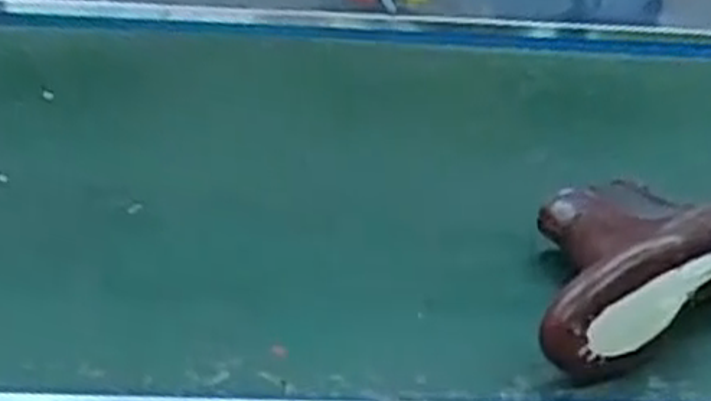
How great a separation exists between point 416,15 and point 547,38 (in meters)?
0.17

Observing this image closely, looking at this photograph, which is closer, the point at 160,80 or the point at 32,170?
the point at 32,170

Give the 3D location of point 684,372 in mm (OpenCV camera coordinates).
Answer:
(210, 110, 702)

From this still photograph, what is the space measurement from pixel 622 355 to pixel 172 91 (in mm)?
768

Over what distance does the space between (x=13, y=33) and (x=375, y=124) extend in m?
0.43

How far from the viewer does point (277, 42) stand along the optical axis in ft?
4.26

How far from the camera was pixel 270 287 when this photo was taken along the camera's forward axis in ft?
2.83

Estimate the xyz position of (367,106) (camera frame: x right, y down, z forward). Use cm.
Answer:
(1.4, -11.2, 131.4)

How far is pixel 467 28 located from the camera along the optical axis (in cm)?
132.6

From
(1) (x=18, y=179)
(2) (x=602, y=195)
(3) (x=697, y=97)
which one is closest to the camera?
(2) (x=602, y=195)

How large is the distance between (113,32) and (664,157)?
0.66 metres

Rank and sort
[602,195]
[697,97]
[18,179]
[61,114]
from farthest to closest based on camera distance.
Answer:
1. [697,97]
2. [61,114]
3. [18,179]
4. [602,195]

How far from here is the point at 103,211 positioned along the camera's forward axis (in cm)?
90.1

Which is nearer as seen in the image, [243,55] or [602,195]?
[602,195]

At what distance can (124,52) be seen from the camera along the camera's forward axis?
4.322 feet

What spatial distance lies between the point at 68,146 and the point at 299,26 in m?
0.39

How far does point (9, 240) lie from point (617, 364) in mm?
479

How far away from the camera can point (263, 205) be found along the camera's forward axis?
913 mm

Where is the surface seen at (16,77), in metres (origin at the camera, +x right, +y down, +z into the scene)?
(-0.388, -0.142, 1.294)

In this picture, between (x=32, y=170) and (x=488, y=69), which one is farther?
(x=488, y=69)

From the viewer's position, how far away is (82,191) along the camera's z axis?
919 mm

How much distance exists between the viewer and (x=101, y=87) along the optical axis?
1.33 meters

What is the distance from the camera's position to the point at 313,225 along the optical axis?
0.90 metres
